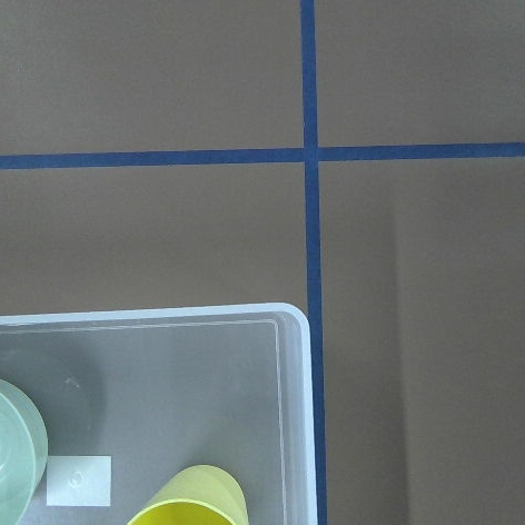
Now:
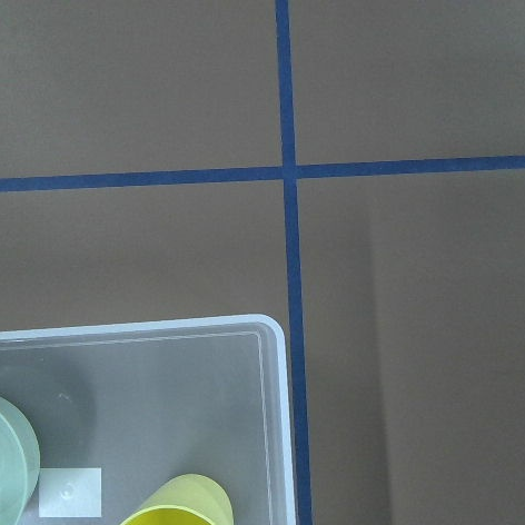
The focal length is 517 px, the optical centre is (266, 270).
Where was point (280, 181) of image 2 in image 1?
[301, 164]
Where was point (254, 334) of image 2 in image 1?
[271, 323]
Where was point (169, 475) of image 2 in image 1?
[180, 465]
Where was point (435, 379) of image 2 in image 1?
[457, 373]
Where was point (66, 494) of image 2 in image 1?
[74, 482]
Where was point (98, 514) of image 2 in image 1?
[107, 503]
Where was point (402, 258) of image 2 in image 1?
[426, 247]
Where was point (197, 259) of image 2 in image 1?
[213, 244]
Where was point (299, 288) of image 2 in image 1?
[319, 276]
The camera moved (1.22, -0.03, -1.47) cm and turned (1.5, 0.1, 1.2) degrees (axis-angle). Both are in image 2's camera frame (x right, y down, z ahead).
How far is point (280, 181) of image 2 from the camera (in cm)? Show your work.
In image 1: (301, 164)
Lens distortion: small
Without the rotation = (301, 164) rotated by (-1.5, -0.1, -1.2) degrees = (298, 177)
Parallax in x = 298 - 280 = 18 px
Pixels from centre = 298 - 266 = 32 px
Depth = (focal length * move right - pixels from centre * move ahead) / parallax = (517 * 1.22 - 32 * (-1.47)) / 18 = (630.74 - (-47.04)) / 18 = 677.78 / 18 = 37.7 cm
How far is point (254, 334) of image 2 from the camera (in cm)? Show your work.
In image 1: (271, 323)
Lens distortion: small
Without the rotation = (271, 323) rotated by (-1.5, -0.1, -1.2) degrees = (271, 337)
Parallax in x = 271 - 254 = 17 px
Pixels from centre = 271 - 266 = 5 px
Depth = (focal length * move right - pixels from centre * move ahead) / parallax = (517 * 1.22 - 5 * (-1.47)) / 17 = (630.74 - (-7.35)) / 17 = 638.09 / 17 = 37.5 cm
